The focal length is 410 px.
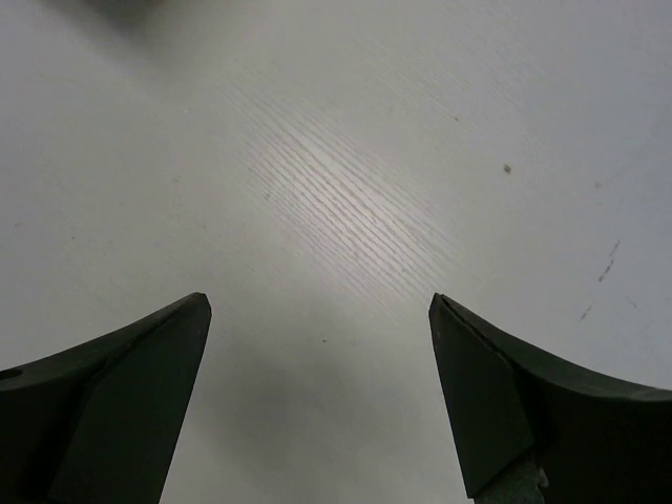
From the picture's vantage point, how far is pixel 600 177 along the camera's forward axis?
1.055 ft

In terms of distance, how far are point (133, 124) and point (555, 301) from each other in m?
0.35

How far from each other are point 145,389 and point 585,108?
0.36 m

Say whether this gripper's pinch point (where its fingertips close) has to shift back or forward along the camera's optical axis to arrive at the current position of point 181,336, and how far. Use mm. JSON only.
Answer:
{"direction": "back", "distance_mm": 26}

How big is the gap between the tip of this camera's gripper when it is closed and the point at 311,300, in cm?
16.2

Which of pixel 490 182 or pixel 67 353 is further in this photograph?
pixel 490 182

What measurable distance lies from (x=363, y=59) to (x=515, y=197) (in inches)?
6.29

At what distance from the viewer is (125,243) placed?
12.12 inches

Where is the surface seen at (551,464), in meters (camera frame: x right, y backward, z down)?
(0.036, -0.068, 0.035)

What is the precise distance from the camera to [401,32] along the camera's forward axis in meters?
0.32

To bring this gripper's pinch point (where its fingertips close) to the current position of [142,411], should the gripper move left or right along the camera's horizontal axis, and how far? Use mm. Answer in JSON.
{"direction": "left", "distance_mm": 41}

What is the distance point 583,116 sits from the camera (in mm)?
323

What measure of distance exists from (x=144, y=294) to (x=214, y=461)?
0.444ft

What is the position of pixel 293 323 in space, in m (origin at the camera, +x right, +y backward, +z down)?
(-0.032, -0.310, 0.049)

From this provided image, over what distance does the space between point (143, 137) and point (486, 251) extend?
0.28m

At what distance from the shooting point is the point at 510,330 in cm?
31.5

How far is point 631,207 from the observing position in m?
0.32

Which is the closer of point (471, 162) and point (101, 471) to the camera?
point (101, 471)

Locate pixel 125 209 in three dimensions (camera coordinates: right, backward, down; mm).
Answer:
(-159, -309, -37)

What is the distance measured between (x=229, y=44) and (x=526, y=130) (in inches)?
9.51

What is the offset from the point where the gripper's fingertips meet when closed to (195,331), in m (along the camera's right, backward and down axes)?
(-0.040, 0.013, 0.008)

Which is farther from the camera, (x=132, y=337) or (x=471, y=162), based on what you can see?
(x=471, y=162)

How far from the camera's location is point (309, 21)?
1.046ft

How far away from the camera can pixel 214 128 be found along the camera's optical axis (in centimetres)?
31.3

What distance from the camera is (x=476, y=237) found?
0.32 m
